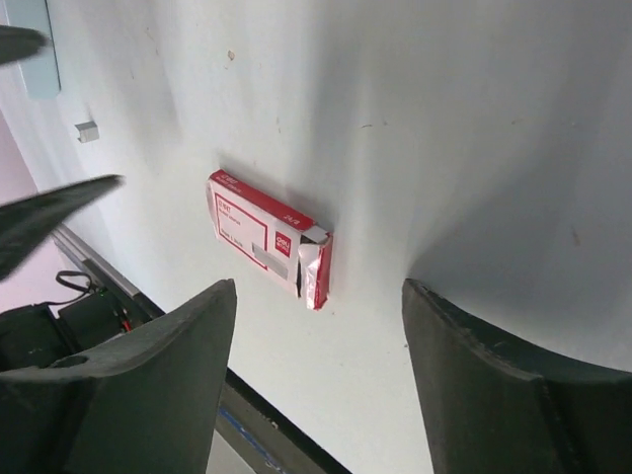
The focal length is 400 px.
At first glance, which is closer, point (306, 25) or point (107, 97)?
point (306, 25)

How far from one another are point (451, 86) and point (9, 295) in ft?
2.786

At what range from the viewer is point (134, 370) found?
6.8cm

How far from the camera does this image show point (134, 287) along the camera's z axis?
1.569 ft

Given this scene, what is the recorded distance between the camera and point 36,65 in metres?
0.322

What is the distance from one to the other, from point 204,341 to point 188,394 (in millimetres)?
15

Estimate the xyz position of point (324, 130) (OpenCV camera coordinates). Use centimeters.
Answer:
(0.3, -3.9, 14.6)

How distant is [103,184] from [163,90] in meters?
0.069

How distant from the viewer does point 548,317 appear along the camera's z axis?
113mm

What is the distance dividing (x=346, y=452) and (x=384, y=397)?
84 mm

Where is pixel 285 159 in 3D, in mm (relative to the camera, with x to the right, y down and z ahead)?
(-13, -33, 169)

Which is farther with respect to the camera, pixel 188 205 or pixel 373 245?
pixel 188 205

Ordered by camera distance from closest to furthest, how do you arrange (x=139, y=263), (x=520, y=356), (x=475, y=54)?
(x=520, y=356) → (x=475, y=54) → (x=139, y=263)

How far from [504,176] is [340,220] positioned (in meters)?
0.068

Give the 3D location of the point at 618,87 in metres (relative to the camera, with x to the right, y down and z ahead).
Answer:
(0.063, -0.031, 0.081)

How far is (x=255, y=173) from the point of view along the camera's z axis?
189mm

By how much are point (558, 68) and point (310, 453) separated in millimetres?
295

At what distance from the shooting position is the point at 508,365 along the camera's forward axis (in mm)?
68

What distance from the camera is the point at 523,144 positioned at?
9.9 cm

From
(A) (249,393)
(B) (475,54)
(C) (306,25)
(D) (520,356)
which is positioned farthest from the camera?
(A) (249,393)

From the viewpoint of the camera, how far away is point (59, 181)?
512 mm

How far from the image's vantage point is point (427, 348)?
0.364 ft

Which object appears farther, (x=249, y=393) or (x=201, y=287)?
(x=249, y=393)
